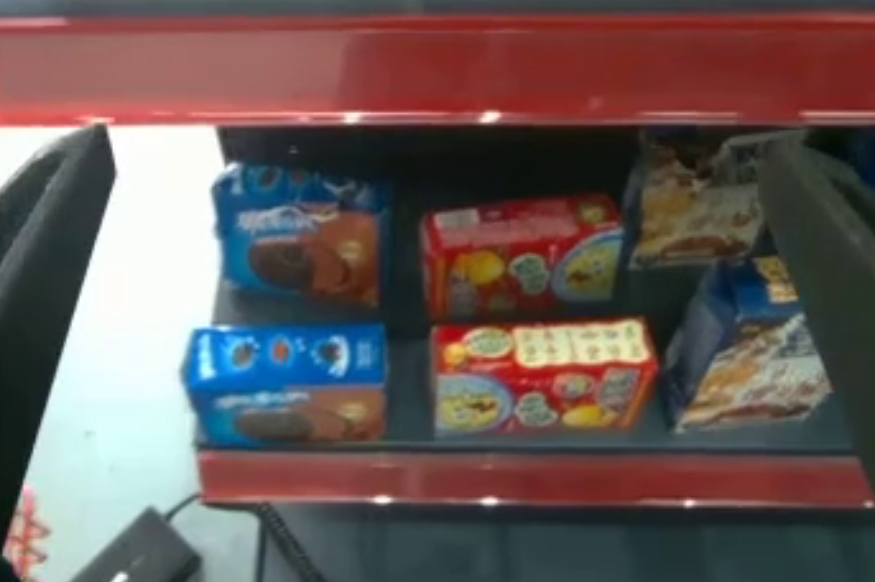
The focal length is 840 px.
| the blue box near <286, 381> grasp width | 0.079m |
